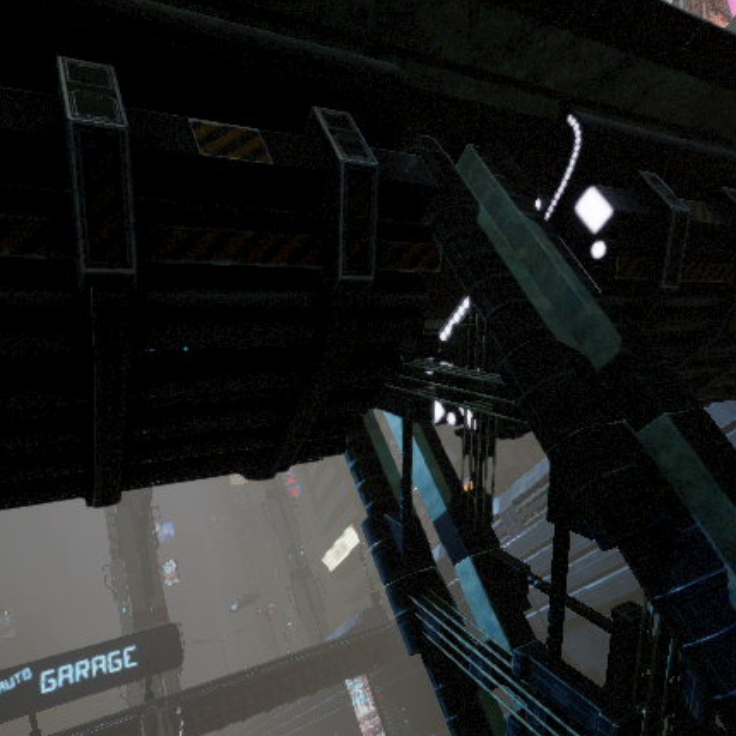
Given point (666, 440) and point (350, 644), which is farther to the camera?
point (350, 644)

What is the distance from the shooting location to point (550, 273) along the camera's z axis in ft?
14.4

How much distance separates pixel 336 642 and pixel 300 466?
41750mm

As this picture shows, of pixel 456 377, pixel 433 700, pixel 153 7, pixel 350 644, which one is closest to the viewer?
pixel 153 7

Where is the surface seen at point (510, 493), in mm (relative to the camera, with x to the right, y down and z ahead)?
(6369, 5714, 24131)

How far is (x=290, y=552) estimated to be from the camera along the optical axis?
2126 inches

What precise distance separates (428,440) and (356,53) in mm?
3812

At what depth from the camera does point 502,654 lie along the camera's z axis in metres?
4.09

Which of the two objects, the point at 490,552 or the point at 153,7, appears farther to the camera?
the point at 490,552

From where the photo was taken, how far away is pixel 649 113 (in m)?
5.79

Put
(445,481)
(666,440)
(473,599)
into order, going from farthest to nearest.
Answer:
1. (445,481)
2. (473,599)
3. (666,440)

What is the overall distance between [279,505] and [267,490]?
2111 millimetres

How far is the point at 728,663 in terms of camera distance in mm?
2581

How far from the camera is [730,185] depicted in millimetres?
6023

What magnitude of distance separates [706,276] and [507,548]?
19.9 m

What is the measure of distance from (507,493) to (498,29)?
22.1 m

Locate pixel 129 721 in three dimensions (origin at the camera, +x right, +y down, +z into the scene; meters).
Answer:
(-11.14, 16.55, 24.44)

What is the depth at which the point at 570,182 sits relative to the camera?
194 inches

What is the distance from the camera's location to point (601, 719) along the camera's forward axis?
3.14m

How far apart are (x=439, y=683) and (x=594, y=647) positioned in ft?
60.0

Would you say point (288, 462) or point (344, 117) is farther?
point (288, 462)

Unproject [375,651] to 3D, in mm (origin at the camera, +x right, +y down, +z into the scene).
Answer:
(440, 16595, 30835)

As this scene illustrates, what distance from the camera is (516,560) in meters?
5.34
